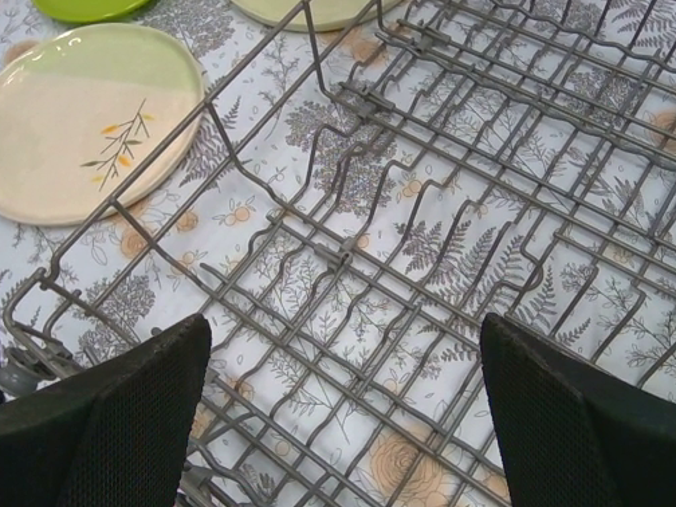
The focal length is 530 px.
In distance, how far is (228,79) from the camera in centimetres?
33.4

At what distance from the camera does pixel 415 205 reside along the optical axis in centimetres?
34.9

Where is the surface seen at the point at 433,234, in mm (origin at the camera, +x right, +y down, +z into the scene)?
(68, -14, 375)

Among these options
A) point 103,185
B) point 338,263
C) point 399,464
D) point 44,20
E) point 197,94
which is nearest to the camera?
point 399,464

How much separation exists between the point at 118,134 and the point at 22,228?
0.349 ft

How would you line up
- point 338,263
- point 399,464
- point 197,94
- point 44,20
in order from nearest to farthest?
1. point 399,464
2. point 338,263
3. point 197,94
4. point 44,20

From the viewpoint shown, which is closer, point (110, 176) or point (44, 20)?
point (110, 176)

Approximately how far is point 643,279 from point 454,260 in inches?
4.83

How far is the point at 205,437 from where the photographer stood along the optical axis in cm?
32.8

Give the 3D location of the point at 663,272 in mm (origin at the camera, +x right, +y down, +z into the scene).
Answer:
(216, 13, 343)

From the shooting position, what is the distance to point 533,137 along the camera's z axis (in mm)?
399

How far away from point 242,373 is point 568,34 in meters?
0.380

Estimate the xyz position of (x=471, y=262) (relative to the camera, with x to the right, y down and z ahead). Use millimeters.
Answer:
(92, 6, 363)

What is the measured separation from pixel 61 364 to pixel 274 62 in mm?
311

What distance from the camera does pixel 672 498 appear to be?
0.059 metres

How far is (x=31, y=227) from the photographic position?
16.47 inches

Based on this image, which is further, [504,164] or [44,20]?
[44,20]

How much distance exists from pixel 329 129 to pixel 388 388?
21.0 centimetres

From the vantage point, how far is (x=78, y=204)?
41.2 centimetres

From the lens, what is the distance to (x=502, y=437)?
0.126m

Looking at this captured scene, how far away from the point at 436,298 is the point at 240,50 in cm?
29.0

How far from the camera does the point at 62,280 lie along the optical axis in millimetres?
395

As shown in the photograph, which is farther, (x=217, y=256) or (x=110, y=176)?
(x=110, y=176)
